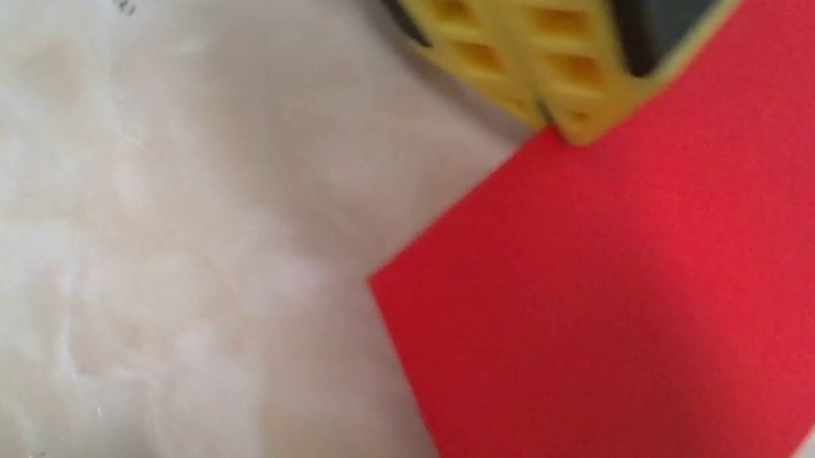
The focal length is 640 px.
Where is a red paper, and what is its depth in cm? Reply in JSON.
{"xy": [633, 305], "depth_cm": 14.8}
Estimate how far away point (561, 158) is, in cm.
15.1
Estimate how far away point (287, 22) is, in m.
0.147
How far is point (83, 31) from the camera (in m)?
0.135
